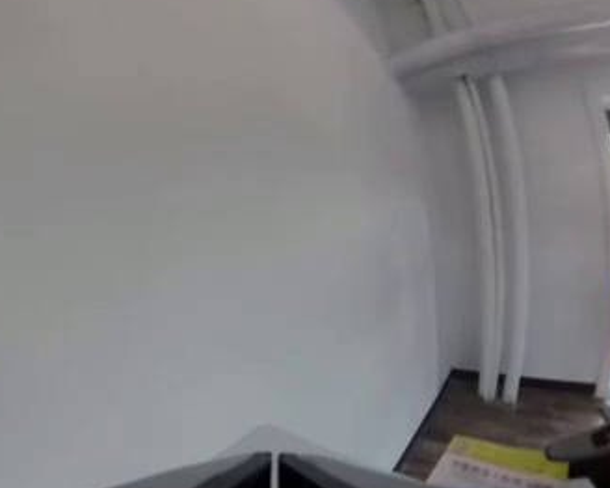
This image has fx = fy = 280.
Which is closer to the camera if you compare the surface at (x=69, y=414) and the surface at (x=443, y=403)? The surface at (x=69, y=414)
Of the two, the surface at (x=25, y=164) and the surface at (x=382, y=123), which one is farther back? The surface at (x=382, y=123)
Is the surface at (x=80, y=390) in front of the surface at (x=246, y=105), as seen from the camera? Yes
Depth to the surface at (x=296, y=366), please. Approx. 60.8 cm
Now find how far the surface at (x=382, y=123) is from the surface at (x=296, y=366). Approx. 102.2 cm
